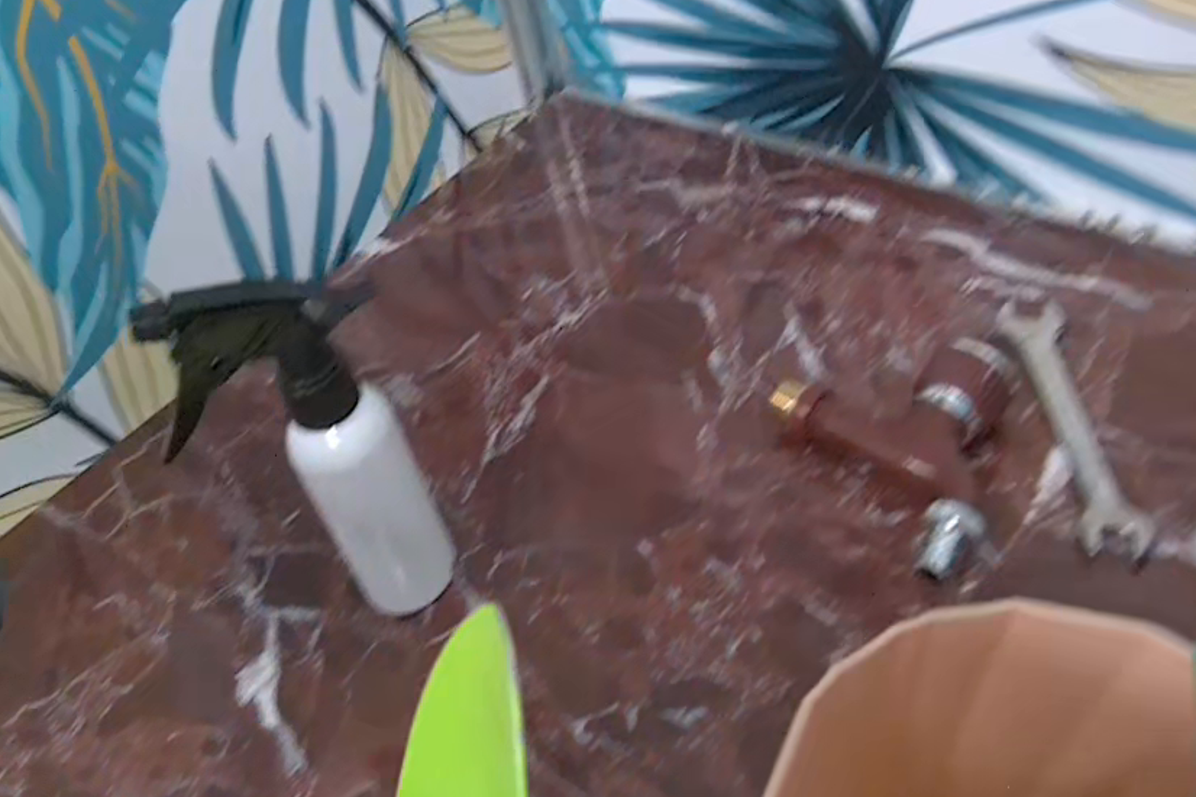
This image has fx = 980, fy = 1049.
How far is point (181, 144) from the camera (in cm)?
67.0
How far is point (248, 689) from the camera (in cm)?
46.8
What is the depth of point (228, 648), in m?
0.489
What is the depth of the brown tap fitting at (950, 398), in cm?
43.1
